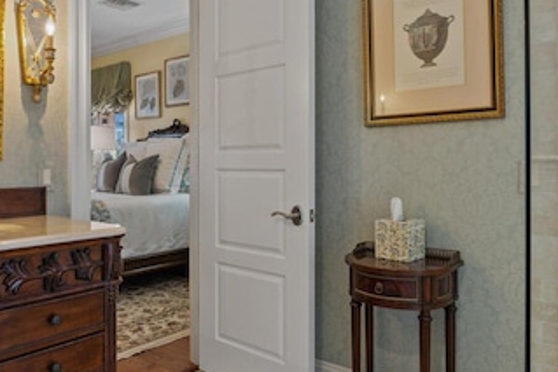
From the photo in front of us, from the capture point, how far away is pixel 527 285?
1119 mm

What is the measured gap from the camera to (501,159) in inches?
84.7

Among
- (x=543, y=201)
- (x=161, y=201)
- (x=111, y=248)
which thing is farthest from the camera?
(x=161, y=201)

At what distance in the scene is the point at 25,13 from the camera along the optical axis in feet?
6.58

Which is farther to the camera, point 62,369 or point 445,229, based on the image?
point 445,229

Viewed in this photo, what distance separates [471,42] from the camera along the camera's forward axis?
2184 millimetres

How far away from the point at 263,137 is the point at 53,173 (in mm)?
1039

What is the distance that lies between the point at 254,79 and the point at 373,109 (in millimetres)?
615

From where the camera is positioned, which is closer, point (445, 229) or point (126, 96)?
point (445, 229)

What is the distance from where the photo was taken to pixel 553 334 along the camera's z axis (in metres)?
1.55

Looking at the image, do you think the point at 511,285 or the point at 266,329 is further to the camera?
the point at 266,329

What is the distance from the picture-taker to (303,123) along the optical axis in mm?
2380

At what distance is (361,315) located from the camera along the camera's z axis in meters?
2.51

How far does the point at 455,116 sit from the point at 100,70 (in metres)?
5.73

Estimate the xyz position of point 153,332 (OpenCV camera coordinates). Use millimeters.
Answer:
(-894, 1026, 3389)

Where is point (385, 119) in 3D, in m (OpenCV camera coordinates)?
(0.48, -0.31, 2.40)

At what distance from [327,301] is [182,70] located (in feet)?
13.4

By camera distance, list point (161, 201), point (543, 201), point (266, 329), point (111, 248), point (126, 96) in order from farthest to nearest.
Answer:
point (126, 96), point (161, 201), point (266, 329), point (111, 248), point (543, 201)

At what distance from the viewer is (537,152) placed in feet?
4.08

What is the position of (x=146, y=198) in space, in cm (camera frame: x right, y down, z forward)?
(-126, 11, 450)

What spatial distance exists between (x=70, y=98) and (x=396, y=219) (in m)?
1.55

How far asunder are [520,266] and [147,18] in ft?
15.8

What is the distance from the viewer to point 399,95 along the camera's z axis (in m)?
2.37
